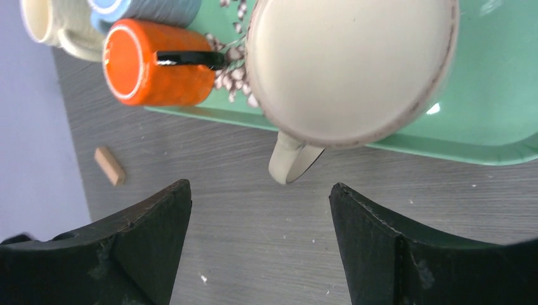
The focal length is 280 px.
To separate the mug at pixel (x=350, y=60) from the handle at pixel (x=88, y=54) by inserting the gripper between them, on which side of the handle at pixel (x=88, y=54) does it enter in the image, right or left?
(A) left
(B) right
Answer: (B) right
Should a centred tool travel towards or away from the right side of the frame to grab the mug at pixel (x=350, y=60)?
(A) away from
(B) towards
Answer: (B) towards
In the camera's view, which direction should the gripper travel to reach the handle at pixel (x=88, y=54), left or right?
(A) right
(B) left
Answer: (B) left
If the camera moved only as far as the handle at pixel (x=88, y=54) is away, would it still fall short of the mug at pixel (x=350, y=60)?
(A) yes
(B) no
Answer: (B) no
